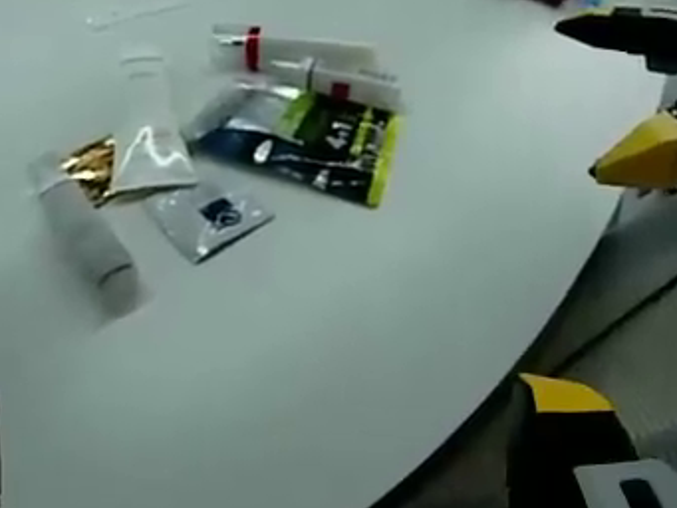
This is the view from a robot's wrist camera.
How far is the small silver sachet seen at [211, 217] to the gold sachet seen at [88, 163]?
The distance is about 11.3 centimeters.
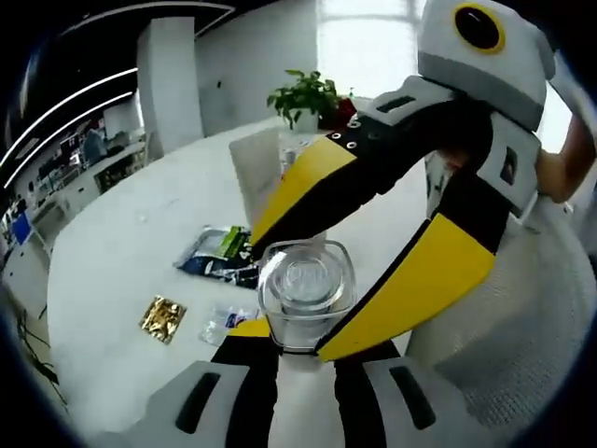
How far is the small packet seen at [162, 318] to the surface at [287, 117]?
The distance is about 97.0 centimeters.
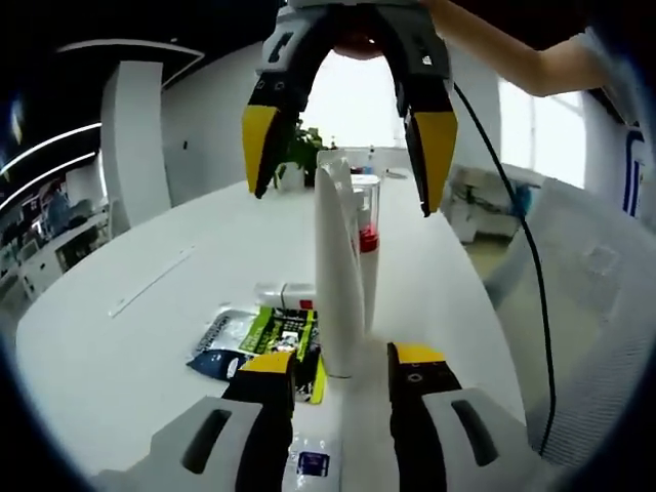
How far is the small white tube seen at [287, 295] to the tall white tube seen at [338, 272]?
The distance is about 17.2 centimeters.
